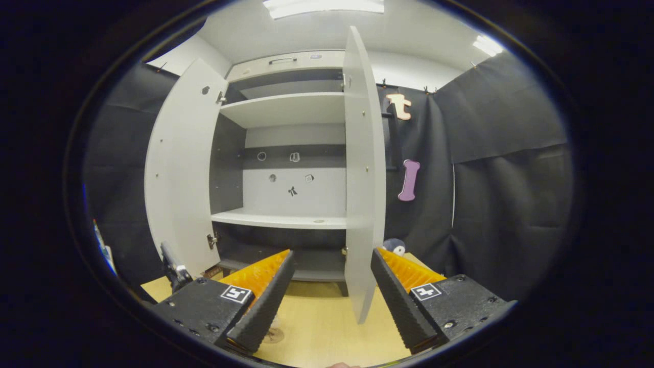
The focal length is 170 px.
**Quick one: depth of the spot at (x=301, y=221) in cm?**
Approx. 51.6 cm

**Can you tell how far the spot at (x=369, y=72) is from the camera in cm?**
Approx. 19.5 cm

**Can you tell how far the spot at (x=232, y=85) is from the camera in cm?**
Approx. 46.7 cm

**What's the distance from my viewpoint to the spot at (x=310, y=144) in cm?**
Approx. 71.3 cm

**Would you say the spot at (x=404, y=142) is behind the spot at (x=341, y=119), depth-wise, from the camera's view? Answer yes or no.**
Yes

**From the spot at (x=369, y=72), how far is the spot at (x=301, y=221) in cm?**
Approx. 48.7 cm

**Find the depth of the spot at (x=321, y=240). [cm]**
Approx. 77.2 cm

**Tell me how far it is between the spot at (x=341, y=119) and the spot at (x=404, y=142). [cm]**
Approx. 49.7 cm

